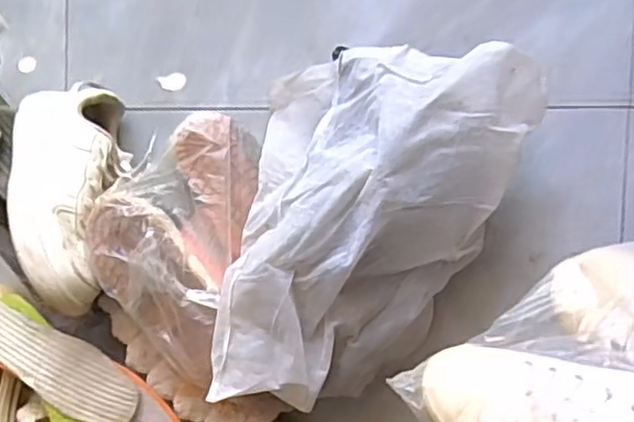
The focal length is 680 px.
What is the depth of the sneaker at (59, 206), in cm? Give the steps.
Edges: (82, 82), (59, 312)
Actual size parallel to the image plane ~ 23.1 cm
Size in the image = sqrt((82 - 59)**2 + (312 - 82)**2) = 231 px
Depth = focal length * actual size / size in the image = 680 * 23.1 / 231 = 68.0 cm
